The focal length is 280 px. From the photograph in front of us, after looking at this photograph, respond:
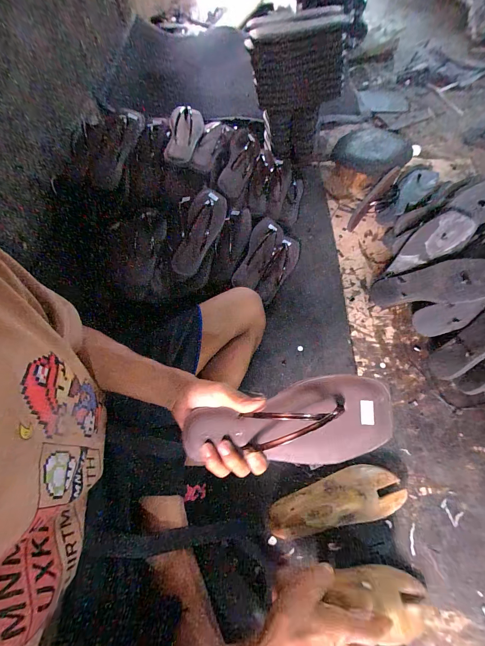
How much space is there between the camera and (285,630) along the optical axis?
11.10 inches

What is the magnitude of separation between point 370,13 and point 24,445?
1929mm

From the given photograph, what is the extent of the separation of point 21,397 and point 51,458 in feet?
0.233

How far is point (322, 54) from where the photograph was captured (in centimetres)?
77.0

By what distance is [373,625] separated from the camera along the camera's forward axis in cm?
32.3

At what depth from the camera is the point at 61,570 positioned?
282mm

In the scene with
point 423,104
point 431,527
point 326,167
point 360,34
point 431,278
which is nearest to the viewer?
point 431,527

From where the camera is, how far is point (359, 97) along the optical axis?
1.040m

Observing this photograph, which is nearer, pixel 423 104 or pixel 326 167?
pixel 326 167

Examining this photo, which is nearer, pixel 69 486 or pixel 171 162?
pixel 69 486

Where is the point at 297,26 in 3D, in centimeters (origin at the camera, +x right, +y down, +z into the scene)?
(14.1, -76.0, 71.3)

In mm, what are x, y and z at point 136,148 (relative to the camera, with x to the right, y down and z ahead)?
(-257, -425, 678)

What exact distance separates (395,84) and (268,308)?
1.166 metres

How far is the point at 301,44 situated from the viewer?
74.5 cm

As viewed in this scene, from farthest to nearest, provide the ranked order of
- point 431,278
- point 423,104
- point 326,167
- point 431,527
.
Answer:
1. point 423,104
2. point 326,167
3. point 431,278
4. point 431,527

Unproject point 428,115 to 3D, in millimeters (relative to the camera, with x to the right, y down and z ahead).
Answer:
(686, -764, 1024)

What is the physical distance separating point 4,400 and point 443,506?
0.643 metres

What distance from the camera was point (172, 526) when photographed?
39.7 cm

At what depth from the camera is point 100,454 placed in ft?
1.211

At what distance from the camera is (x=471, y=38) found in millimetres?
1175

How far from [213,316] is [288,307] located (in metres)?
0.209

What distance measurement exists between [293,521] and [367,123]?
1.276 meters

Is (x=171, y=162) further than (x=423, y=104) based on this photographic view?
No
